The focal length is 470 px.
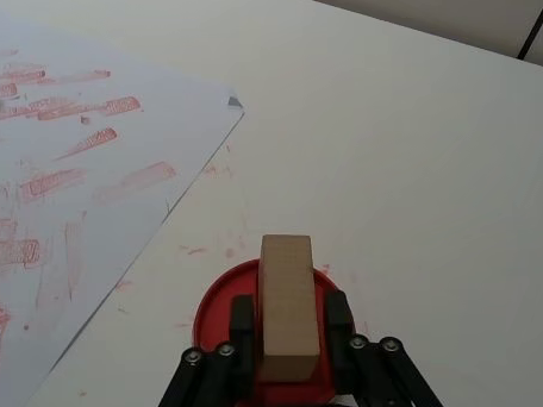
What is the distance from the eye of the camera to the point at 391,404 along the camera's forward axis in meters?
0.126

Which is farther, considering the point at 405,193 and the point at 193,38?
the point at 193,38

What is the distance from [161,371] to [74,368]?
0.035 m

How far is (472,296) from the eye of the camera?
0.733 feet

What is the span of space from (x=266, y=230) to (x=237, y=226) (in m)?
0.015

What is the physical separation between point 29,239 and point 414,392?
0.609ft

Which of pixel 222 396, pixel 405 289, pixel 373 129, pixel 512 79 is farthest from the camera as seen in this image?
pixel 512 79

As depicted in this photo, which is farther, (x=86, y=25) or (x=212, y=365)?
(x=86, y=25)

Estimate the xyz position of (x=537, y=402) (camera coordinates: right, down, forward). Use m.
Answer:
(0.112, 0.084, 0.197)

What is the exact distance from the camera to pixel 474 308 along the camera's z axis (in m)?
0.220

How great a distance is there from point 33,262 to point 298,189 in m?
0.134

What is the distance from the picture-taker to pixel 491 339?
212 millimetres

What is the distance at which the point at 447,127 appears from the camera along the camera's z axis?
0.941 feet

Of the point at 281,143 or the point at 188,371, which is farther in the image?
the point at 281,143

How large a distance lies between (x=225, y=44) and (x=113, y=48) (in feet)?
0.244

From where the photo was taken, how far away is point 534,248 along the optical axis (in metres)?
0.242

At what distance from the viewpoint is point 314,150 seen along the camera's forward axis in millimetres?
271

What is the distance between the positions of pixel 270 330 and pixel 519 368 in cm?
12.4

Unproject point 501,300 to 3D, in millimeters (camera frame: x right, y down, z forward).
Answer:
(111, 47, 224)

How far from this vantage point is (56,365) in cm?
19.3

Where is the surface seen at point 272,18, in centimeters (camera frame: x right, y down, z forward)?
(0.1, -13.7, 34.0)

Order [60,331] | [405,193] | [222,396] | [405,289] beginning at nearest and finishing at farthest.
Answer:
[222,396] < [60,331] < [405,289] < [405,193]

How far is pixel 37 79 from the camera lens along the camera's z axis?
0.287m
